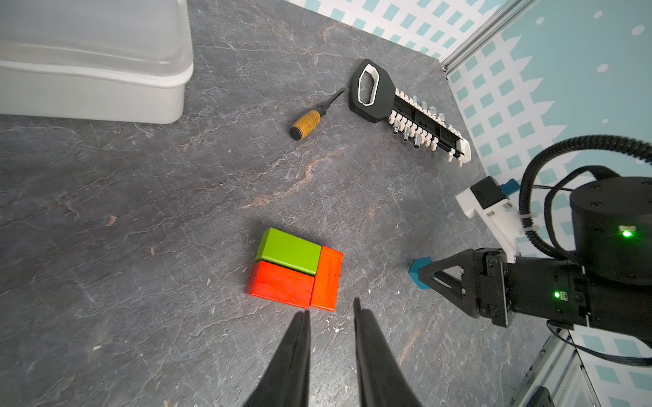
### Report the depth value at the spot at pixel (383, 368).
66 mm

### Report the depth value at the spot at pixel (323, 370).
246 mm

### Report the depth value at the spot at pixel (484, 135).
649 mm

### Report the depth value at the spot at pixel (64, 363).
164 mm

